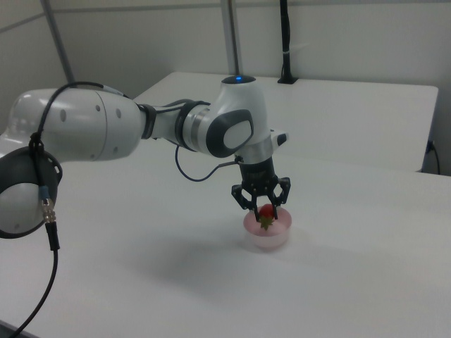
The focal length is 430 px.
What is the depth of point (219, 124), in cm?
78.4
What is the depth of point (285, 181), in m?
0.96
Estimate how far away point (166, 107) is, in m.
0.85
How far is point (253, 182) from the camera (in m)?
0.93
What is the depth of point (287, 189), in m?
0.96
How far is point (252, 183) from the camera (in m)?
0.93
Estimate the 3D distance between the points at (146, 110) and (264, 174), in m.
0.29
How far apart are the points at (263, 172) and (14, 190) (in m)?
0.53
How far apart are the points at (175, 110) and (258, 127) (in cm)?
17.1
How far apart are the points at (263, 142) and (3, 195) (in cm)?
51.5
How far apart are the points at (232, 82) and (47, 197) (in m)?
0.42
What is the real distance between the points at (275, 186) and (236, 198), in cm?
9.4
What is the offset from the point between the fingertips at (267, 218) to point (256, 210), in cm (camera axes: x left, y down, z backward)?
2.9, -2.1, 2.4
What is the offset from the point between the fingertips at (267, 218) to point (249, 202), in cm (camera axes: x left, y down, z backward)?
4.5, -4.0, 1.8
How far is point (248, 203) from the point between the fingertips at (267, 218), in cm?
6.4
